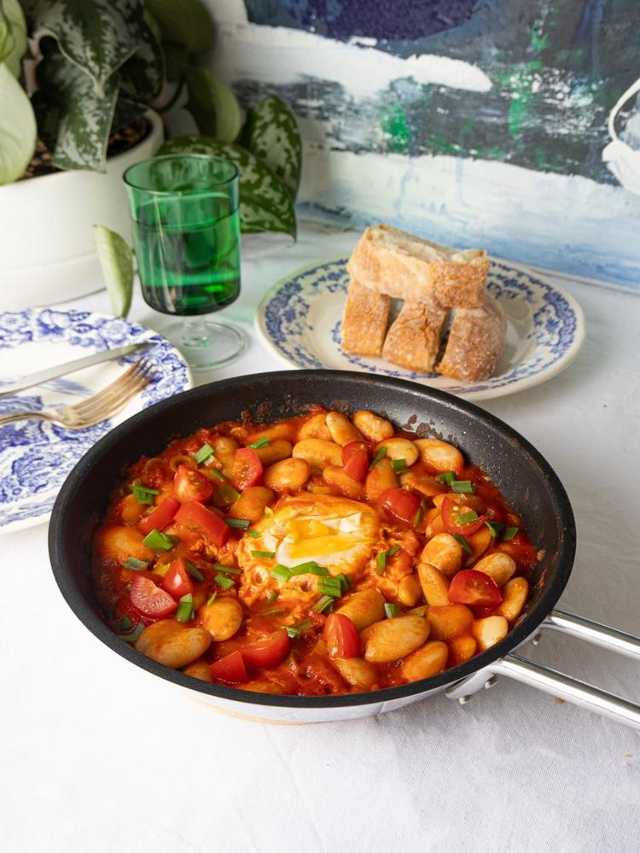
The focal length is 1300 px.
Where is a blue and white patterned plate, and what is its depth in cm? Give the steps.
Position in the image: (516, 291)
Edges: (255, 319), (583, 337)
Span in pixels = √((583 − 255)² + (337 − 319)²) = 328 px
Actual span ≈ 20.8 cm
Distance from the camera = focal length × actual span / span in pixels = 1300 × 20.8 / 328 = 82.4 cm
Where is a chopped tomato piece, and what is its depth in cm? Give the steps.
Position in the image: (474, 589)
Edges: (450, 584), (502, 597)
Span in pixels = √((502 − 450)² + (597 − 584)²) = 54 px
Actual span ≈ 2.5 cm
Distance from the camera = focal length × actual span / span in pixels = 1300 × 2.5 / 54 = 60.2 cm
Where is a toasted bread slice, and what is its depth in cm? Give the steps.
Position in the image: (419, 269)
Edges: (352, 252), (484, 284)
Span in pixels = √((484 − 352)² + (284 − 252)²) = 136 px
Actual span ≈ 8.2 cm
Distance from the camera = focal length × actual span / span in pixels = 1300 × 8.2 / 136 = 78.4 cm
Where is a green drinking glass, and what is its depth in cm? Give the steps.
Position in the image: (189, 249)
Edges: (174, 155), (208, 365)
Span in pixels = √((208 − 174)² + (365 − 155)²) = 213 px
Actual span ≈ 13.2 cm
Distance from the camera = focal length × actual span / span in pixels = 1300 × 13.2 / 213 = 80.6 cm
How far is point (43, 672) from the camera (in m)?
0.625
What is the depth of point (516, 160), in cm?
88.5
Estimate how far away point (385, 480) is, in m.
0.660
